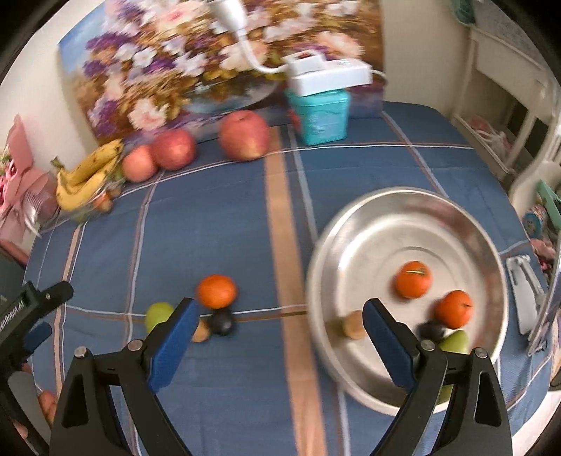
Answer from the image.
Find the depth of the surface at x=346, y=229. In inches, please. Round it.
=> 8 inches.
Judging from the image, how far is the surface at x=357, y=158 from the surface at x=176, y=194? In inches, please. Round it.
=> 11 inches.
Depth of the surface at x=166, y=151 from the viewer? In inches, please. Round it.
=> 11 inches.
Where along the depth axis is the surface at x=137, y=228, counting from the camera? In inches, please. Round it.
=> 11 inches.
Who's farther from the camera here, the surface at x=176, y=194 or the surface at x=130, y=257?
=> The surface at x=176, y=194.
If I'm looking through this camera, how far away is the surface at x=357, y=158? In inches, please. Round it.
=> 11 inches.
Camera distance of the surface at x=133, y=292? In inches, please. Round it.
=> 9 inches.
